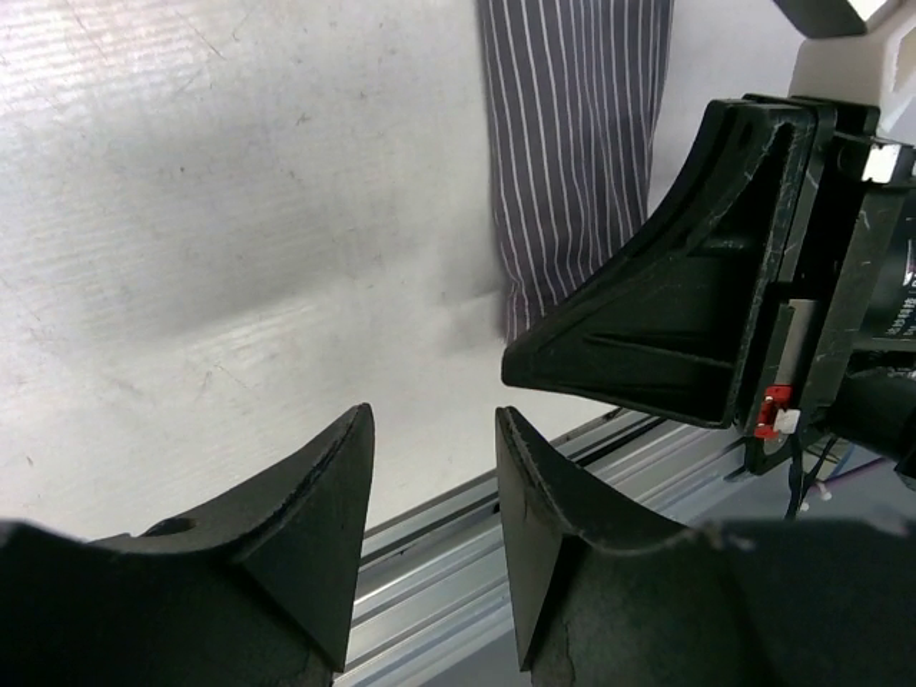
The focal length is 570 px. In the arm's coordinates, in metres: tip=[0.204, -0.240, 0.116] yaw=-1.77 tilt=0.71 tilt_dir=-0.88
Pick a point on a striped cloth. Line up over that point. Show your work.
Striped cloth: pixel (577, 67)
Going straight down, the gripper lands at: (329, 316)
Gap right in the picture: about 0.116 m
Gap up in the picture: about 0.099 m
Picture right, in the arm's axes = (cos(yaw), sin(yaw)) = (cos(-1.77), sin(-1.77)) = (-0.198, -0.980)
Picture up, in the arm's axes = (-sin(yaw), cos(yaw)) = (0.980, -0.198)
Move = gap right * picture right + gap up * picture up = 0.116 * (-0.198, -0.980) + 0.099 * (0.980, -0.198) = (0.074, -0.133) m
New position = tip + move = (0.204, -0.240) + (0.074, -0.133) = (0.278, -0.373) m
Length of the move = sqrt(0.074^2 + (-0.133)^2) = 0.152 m
Lined up already (within 0.02 m)? 0.152 >= 0.02, so no
